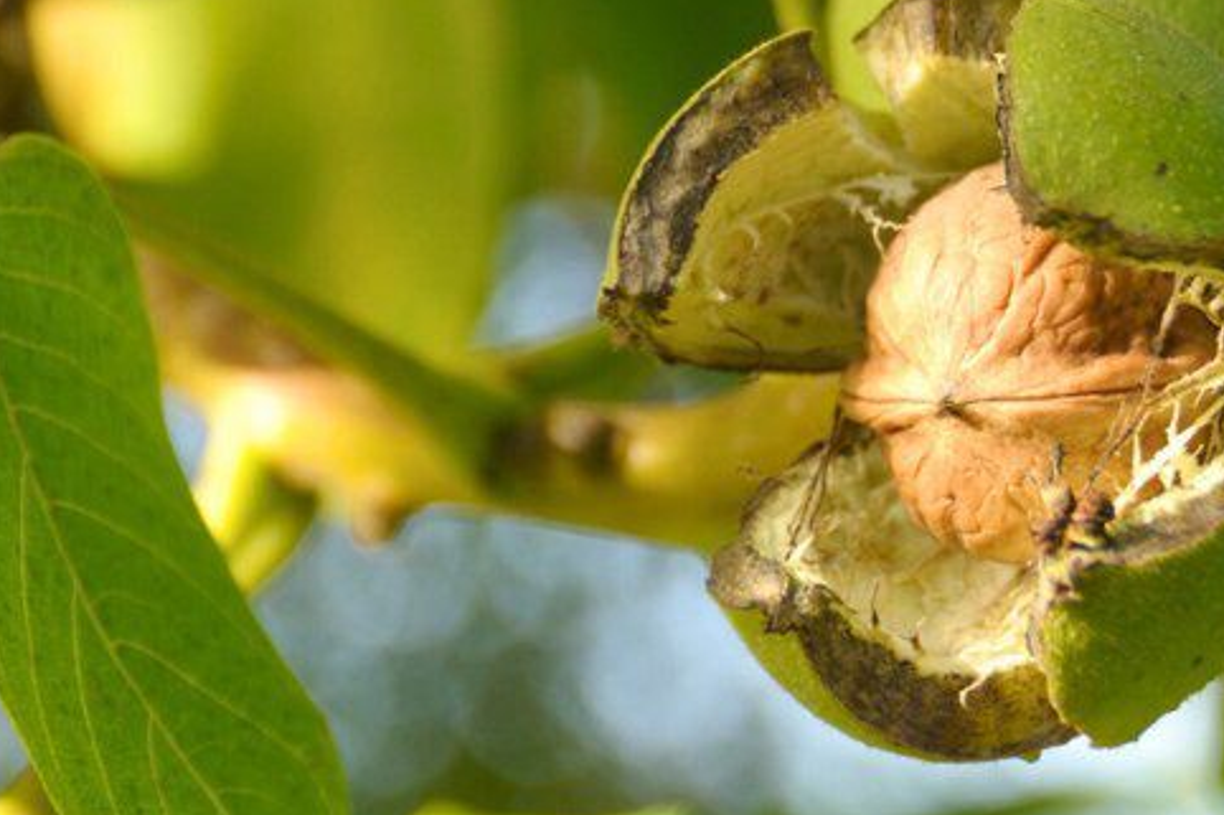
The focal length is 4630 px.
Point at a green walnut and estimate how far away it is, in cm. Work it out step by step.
Position in the image: (1004, 361)
Edges: (890, 3), (1133, 735)
Size in the image = √((1133 - 890)² + (735 - 3)²) = 771 px
Actual size ≈ 5.9 cm
Depth = focal length · actual size / size in the image = 4630 · 5.9 / 771 = 35.4 cm
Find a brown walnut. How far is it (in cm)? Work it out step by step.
Position in the image: (1014, 371)
Edges: (973, 171), (1050, 544)
Size in the image = √((1050 - 973)² + (544 - 171)²) = 381 px
Actual size ≈ 2.9 cm
Depth = focal length · actual size / size in the image = 4630 · 2.9 / 381 = 35.2 cm
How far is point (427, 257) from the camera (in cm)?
51.2
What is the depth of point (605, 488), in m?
0.409
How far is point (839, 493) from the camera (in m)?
0.362
